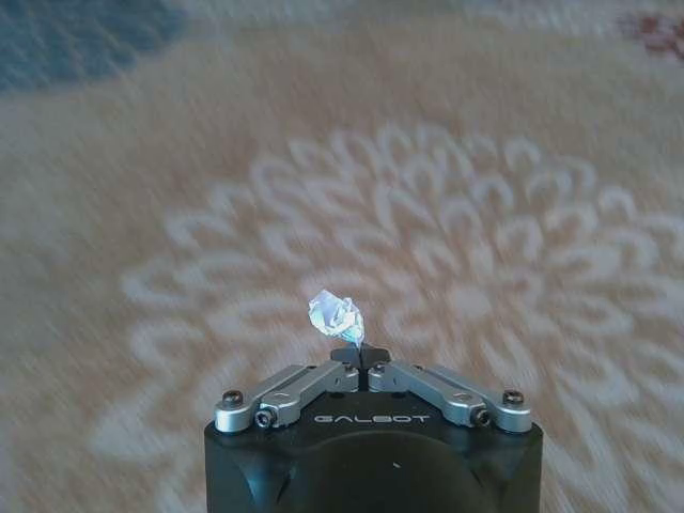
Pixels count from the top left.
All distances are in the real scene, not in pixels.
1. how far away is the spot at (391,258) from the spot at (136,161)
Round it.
24 centimetres.
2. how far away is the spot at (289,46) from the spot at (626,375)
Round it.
51 centimetres.
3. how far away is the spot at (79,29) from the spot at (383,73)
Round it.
39 centimetres.
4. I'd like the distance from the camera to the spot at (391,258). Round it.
31 centimetres.
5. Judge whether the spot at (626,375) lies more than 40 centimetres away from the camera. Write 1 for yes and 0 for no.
0
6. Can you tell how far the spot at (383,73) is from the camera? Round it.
51 centimetres.
